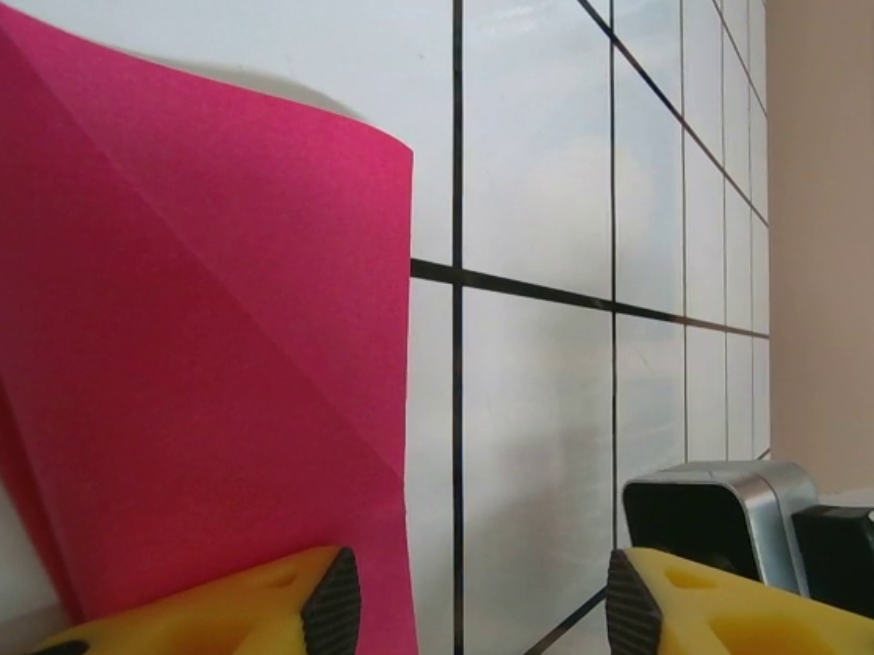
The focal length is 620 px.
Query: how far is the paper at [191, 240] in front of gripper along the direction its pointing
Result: Approximately 1 centimetre.
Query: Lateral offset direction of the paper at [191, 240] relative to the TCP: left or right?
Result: That's left.
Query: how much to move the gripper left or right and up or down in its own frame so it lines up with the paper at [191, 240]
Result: Shift 0.038 m to the left and 0.049 m up.
